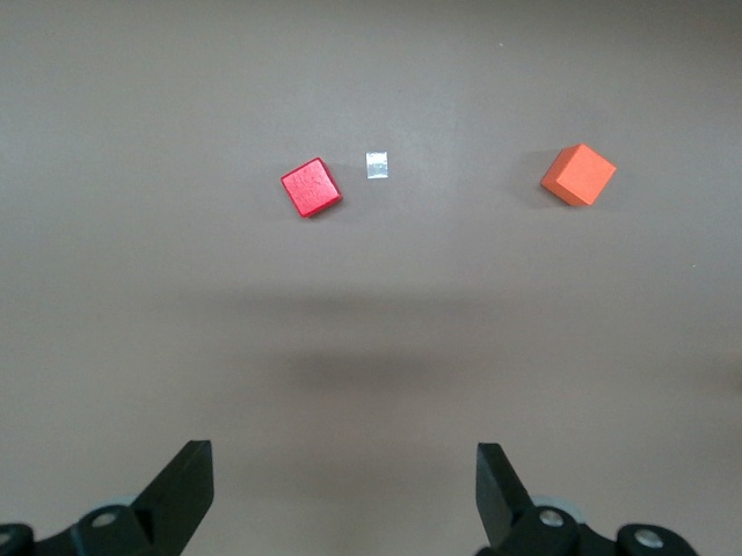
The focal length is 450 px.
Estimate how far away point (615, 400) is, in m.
0.581
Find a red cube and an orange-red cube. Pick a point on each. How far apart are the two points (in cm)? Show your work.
Red cube: at (311, 188), depth ≈ 48.6 cm
Orange-red cube: at (577, 175), depth ≈ 48.6 cm
Difference in the image plane ≈ 29.0 cm
Depth difference = 48.6 − 48.6 = 0.0 cm
Distance = √(difference in the image plane² + depth difference²) = √(29.0² + 0.0²) = 29.0 cm
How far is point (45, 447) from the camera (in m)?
0.581
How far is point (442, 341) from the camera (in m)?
0.565
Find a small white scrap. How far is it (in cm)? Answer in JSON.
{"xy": [377, 167], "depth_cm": 53.1}
